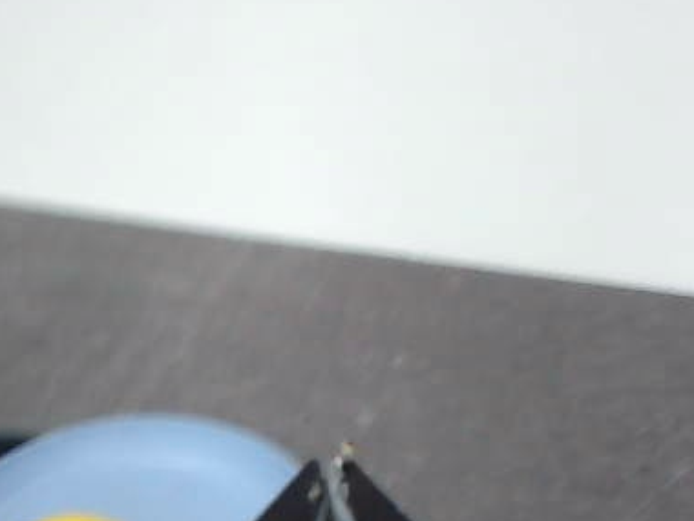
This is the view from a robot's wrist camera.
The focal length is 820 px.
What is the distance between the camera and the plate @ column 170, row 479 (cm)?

47.2cm

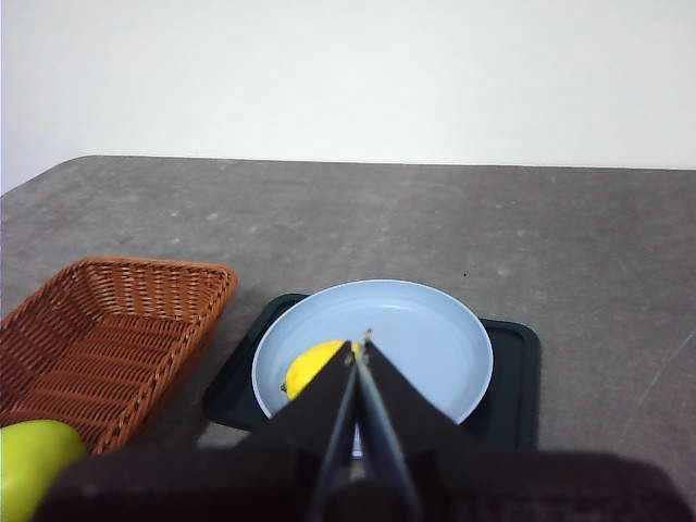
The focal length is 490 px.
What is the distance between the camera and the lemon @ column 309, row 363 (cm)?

37.0cm

